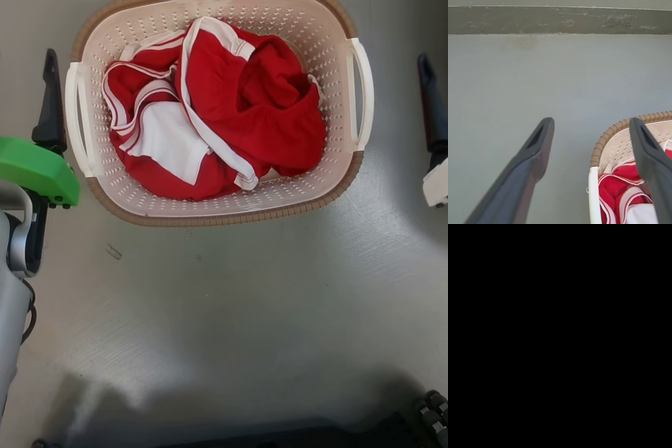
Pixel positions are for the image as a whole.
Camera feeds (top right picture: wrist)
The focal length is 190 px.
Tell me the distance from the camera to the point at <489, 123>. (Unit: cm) 35.8
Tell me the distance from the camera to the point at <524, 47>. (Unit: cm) 45.1
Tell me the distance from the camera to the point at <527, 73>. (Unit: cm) 41.3
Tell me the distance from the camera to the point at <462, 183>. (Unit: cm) 30.9
